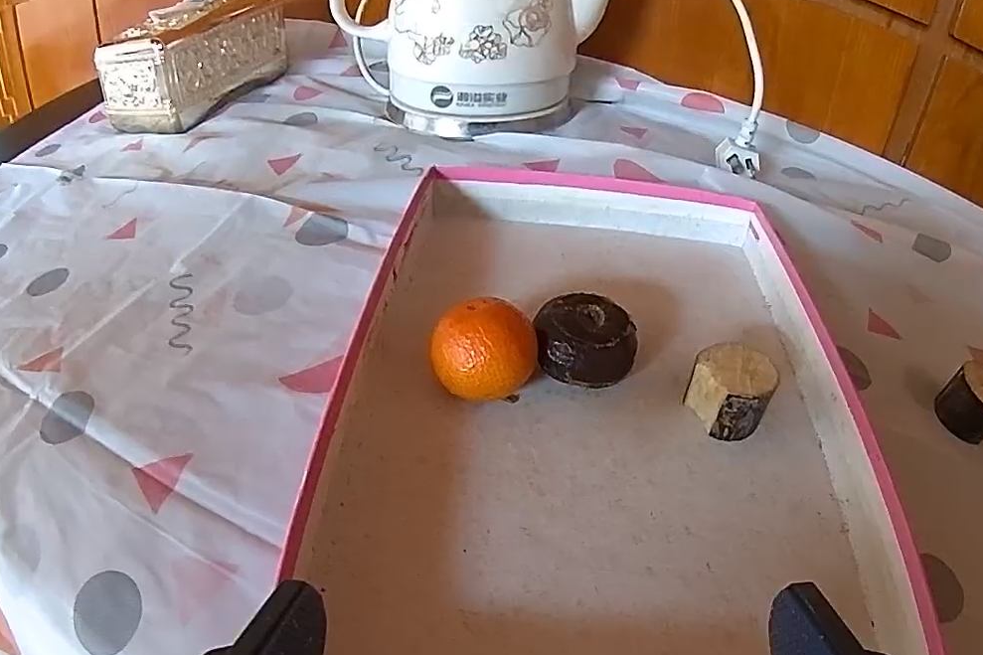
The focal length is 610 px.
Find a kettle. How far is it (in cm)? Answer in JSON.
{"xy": [487, 25], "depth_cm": 35.5}
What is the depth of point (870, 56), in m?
0.40
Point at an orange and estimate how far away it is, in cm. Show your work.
Pixel: (481, 344)
Endpoints: (429, 349), (536, 349)
Apparent size = 536 - 429 = 107 px
Physical size ≈ 3.8 cm
Distance from the camera = focal length × physical size / apparent size = 610 × 3.8 / 107 = 21.7 cm
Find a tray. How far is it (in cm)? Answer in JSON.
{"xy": [548, 581], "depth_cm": 18.3}
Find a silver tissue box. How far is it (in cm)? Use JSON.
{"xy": [189, 57], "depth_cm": 39.2}
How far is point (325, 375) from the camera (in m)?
0.24
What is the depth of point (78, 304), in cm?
25.7
